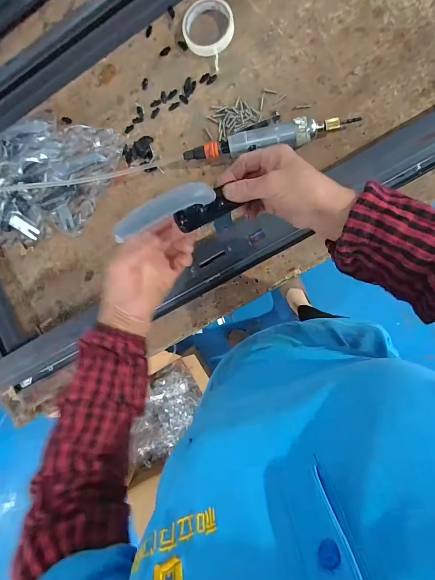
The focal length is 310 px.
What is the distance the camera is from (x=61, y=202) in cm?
59.8

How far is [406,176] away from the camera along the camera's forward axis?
48.4 cm

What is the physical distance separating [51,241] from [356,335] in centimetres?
58.4

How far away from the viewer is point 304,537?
18.0cm

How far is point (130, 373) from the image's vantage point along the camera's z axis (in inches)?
14.82

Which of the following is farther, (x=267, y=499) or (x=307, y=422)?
(x=307, y=422)

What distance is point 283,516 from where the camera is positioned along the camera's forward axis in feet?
0.638

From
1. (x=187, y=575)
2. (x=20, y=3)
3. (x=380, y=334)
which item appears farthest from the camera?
(x=20, y=3)

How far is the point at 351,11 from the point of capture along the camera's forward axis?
0.508m

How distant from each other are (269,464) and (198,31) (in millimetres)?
681

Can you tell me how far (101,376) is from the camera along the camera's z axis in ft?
1.166

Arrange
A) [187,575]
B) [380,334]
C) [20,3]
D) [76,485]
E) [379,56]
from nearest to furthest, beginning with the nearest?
[187,575] → [76,485] → [380,334] → [379,56] → [20,3]

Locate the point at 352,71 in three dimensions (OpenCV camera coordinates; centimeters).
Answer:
(22.8, -36.8, 51.1)

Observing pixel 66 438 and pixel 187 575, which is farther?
pixel 66 438

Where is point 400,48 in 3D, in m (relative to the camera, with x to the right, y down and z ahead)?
(0.296, -0.392, 0.491)

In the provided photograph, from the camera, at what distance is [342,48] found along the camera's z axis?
513 mm

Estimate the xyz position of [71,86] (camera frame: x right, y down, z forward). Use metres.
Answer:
(-0.291, -0.406, 0.603)

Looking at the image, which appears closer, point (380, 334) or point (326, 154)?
point (380, 334)

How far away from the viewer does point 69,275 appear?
620 mm

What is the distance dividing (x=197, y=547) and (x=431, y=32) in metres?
0.733

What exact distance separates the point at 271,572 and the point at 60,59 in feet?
2.623

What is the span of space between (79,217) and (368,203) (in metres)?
0.524

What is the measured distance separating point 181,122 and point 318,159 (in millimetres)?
258
